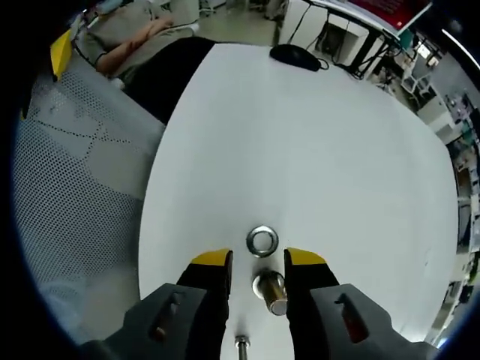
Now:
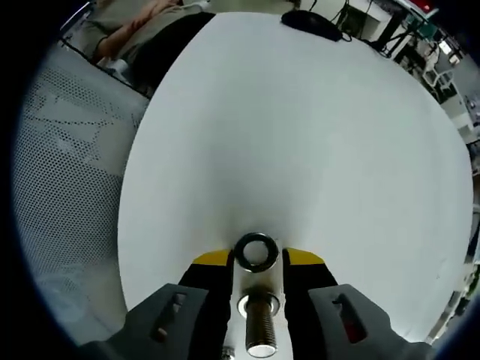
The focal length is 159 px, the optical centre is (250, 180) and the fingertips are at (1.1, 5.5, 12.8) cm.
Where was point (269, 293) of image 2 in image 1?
[275, 272]
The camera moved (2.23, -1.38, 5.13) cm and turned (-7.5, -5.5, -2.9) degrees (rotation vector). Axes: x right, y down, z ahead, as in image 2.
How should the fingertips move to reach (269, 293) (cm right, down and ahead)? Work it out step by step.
In image 1: (275, 272)
Lens distortion: too large to triangulate
Estimated depth ≈ 10.7 cm
Right of the camera ≈ 1.5 cm
Down from the camera ≈ 9.4 cm
Offset = (right, down, depth) - fingertips = (1.5, 9.4, 10.7) - (1.1, 5.5, 12.8) = (0.4, 3.9, -2.1) cm
Between the fingers? no
